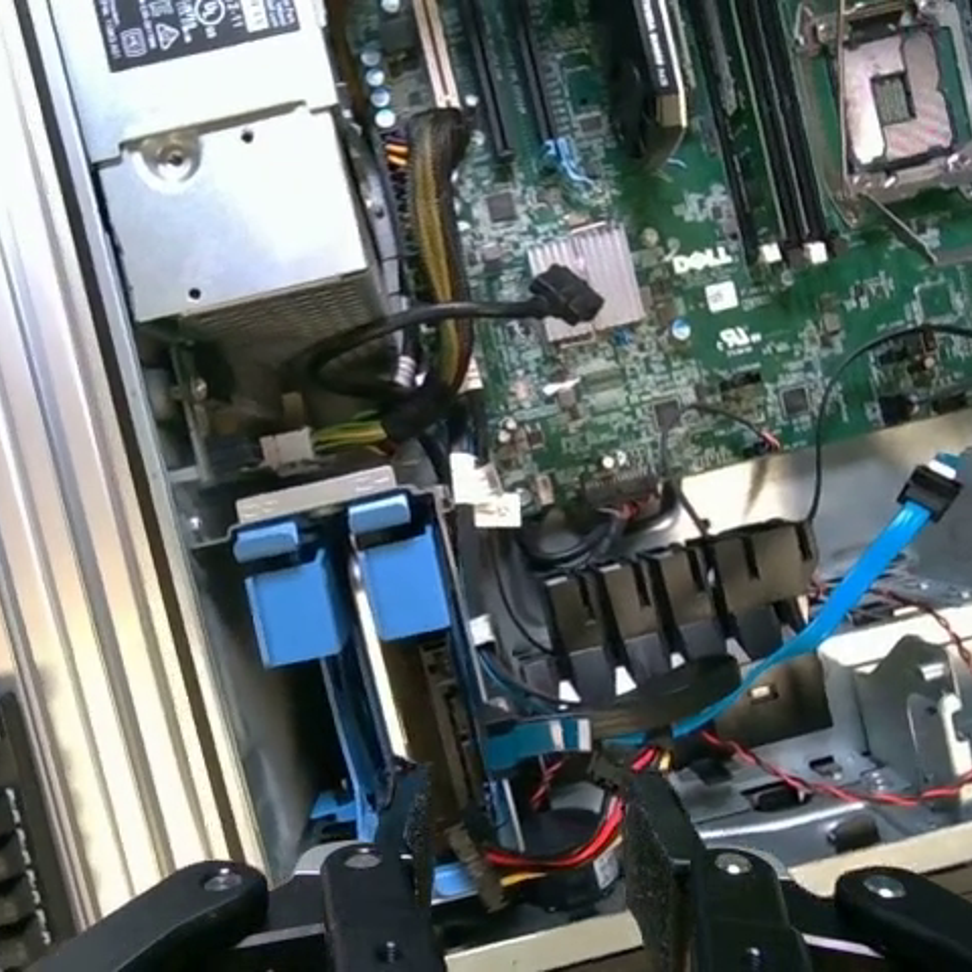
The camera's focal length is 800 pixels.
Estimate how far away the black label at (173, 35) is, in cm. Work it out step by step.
Real size ≈ 4.4 cm
Edge pixels: (102, 35), (274, 35)
Apparent size = 274 - 102 = 172 px
Depth = focal length * real size / apparent size = 800 * 4.4 / 172 = 20.5 cm
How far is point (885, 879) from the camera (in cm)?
10.1
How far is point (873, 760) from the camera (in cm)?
27.9
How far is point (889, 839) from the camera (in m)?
0.235
